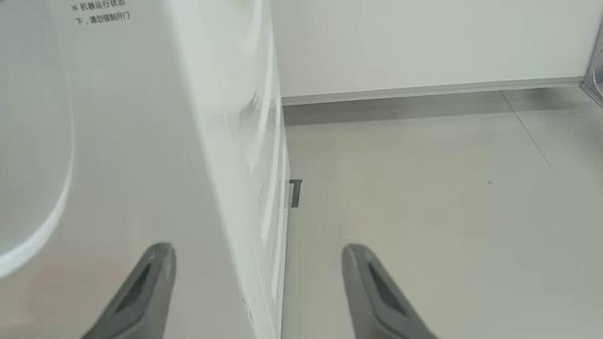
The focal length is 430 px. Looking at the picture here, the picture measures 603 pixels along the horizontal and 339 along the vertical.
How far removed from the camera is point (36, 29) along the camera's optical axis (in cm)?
24.1

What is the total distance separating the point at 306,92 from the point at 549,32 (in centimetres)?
44.7

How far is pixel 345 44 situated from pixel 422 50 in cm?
14.5

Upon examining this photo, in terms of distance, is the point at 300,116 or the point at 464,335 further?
the point at 300,116

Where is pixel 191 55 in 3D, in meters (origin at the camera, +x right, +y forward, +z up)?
(-0.064, 0.253, 0.065)

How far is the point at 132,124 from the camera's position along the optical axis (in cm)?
25.8

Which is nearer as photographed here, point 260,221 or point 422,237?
point 260,221

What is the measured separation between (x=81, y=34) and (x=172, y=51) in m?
0.05

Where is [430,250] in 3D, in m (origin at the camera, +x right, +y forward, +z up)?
(0.193, 0.663, -0.123)

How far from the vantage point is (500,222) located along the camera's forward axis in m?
0.70

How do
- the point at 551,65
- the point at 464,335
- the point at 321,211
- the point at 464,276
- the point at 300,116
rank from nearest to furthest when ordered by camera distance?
the point at 464,335
the point at 464,276
the point at 321,211
the point at 551,65
the point at 300,116

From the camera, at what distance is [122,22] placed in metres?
0.23

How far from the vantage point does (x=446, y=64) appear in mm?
905

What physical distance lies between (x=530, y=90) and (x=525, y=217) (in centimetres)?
45.9

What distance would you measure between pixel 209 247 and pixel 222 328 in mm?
107

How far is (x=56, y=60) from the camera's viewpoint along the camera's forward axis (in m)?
0.25

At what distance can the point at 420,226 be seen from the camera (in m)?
0.71

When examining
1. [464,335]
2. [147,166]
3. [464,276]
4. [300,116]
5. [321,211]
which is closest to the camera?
[147,166]

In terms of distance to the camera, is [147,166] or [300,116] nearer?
[147,166]

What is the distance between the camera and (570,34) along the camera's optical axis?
34.54 inches

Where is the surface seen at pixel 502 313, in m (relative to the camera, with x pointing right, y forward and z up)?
(0.258, 0.557, -0.185)

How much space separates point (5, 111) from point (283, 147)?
1.834 feet

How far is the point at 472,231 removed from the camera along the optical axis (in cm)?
69.2
